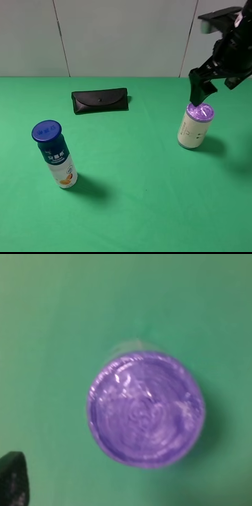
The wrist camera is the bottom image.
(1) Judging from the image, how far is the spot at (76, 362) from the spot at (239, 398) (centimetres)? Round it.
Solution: 15 centimetres.
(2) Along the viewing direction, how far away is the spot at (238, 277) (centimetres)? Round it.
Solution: 29 centimetres.
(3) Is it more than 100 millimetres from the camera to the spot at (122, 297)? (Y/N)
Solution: Y.
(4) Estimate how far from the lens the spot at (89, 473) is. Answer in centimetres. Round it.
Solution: 30 centimetres.
